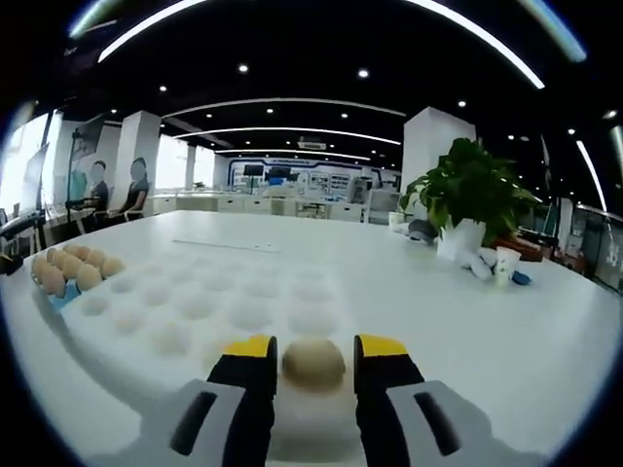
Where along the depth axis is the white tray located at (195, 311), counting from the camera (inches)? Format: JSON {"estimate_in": 6.1}
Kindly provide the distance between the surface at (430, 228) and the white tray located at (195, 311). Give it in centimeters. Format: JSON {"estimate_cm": 79.1}
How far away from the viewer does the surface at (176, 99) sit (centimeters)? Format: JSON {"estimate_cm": 278.7}
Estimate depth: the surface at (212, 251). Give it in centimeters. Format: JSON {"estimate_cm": 41.8}
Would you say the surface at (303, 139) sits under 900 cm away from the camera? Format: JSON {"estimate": true}
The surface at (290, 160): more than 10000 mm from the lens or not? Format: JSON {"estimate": false}
